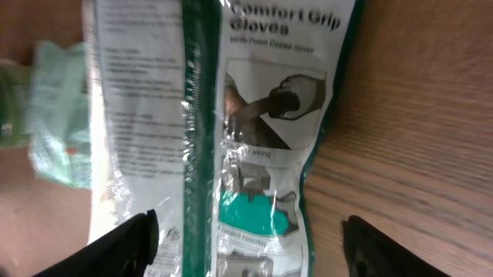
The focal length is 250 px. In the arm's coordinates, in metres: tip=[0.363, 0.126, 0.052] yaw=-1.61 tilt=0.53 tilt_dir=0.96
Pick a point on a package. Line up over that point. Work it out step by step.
Package: at (57, 123)
Where the gripper would land: (272, 199)
Error right in the image ≈ -0.165 m
Error up in the image ≈ 0.032 m
Image right, in the arm's axes = (cos(yaw), sin(yaw)) = (cos(-1.61), sin(-1.61)) = (-0.039, -0.999)
Image up, in the arm's axes = (-sin(yaw), cos(yaw)) = (0.999, -0.039)
Move = error right * image right + error up * image up = -0.165 * (-0.039, -0.999) + 0.032 * (0.999, -0.039) = (0.038, 0.164) m
New position = tip + move = (0.363, 0.126) + (0.038, 0.164) = (0.401, 0.290) m
Distance to move = sqrt(0.038^2 + 0.164^2) = 0.168 m
Lined up to begin with (within 0.02 m)? 0.168 >= 0.02, so no
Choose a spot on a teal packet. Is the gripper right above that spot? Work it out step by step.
Teal packet: at (267, 47)
Where the gripper would land: (272, 199)
Error right in the image ≈ -0.005 m
Error up in the image ≈ 0.073 m
Image right, in the arm's axes = (cos(yaw), sin(yaw)) = (cos(-1.61), sin(-1.61)) = (-0.039, -0.999)
Image up, in the arm's axes = (-sin(yaw), cos(yaw)) = (0.999, -0.039)
Move = error right * image right + error up * image up = -0.005 * (-0.039, -0.999) + 0.073 * (0.999, -0.039) = (0.073, 0.002) m
New position = tip + move = (0.363, 0.126) + (0.073, 0.002) = (0.436, 0.128) m
Distance to move = sqrt(0.073^2 + 0.002^2) = 0.073 m
Lined up (within 0.02 m)? 0.073 >= 0.02, so no
